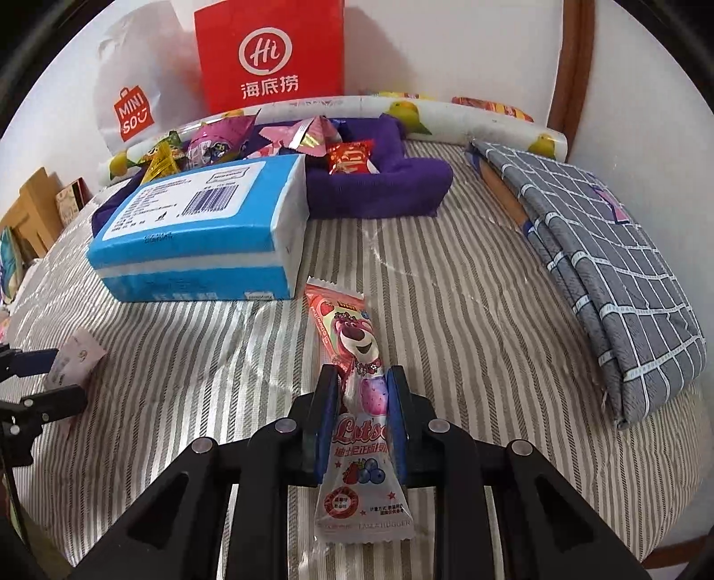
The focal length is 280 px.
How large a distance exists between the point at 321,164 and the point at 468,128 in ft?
0.83

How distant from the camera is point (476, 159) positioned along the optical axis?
0.936 ft

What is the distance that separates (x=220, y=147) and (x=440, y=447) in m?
0.34

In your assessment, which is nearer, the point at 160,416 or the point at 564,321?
the point at 160,416

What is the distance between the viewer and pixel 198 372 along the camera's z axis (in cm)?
12.8

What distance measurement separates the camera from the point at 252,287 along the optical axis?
0.489ft

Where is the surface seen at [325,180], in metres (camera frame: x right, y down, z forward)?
(-0.027, -0.090, 0.188)

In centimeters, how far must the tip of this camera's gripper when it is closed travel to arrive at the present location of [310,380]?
2.6

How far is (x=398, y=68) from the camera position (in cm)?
37.7

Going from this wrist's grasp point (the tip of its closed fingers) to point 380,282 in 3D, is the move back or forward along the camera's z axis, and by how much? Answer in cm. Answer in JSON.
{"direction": "forward", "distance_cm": 4.3}

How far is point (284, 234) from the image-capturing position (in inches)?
5.25

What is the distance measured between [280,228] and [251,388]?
80 millimetres

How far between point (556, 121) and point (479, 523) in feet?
2.33

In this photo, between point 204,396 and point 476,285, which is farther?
point 476,285

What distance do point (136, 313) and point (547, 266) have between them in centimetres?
31.9

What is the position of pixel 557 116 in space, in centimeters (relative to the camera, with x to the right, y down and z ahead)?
(43.5, -41.7, 38.6)

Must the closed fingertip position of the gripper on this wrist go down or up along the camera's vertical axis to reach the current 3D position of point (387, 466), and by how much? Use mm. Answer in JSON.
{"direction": "down", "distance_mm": 23}

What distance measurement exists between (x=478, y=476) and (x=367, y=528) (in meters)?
0.04

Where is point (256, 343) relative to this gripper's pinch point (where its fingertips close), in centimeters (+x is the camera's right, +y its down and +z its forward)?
(-5.9, -1.4, 1.3)

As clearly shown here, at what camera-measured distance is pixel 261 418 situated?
11.6 cm

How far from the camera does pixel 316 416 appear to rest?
0.08 m

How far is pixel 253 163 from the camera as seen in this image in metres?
0.15

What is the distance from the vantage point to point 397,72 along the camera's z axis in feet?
1.26

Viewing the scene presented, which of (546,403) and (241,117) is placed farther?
(241,117)

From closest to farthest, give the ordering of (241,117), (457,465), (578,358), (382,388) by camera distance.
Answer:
1. (457,465)
2. (382,388)
3. (578,358)
4. (241,117)

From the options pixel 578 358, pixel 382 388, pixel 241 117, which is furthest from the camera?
pixel 241 117

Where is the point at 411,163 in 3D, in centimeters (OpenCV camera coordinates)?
(3.8, -10.8, 19.2)
